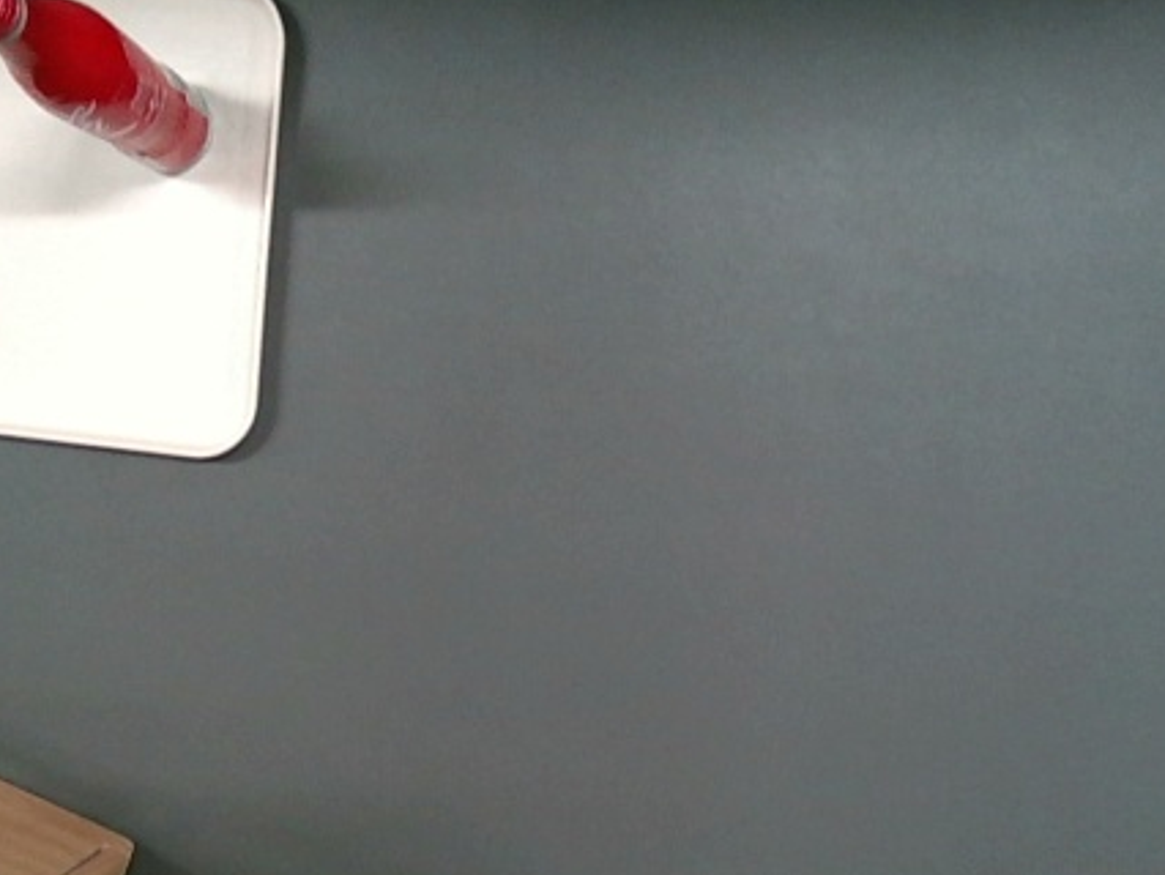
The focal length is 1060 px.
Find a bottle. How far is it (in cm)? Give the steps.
Location: (75, 61)
Edges: (38, 103), (102, 18)
Apparent size = sqrt((102 - 38)^2 + (103 - 18)^2) = 106 px
True size: about 4.8 cm
Distance = focal length * true size / apparent size = 1060 * 4.8 / 106 = 48.0 cm
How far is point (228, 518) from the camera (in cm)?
62.1
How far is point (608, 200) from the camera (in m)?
0.592
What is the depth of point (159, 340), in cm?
60.9
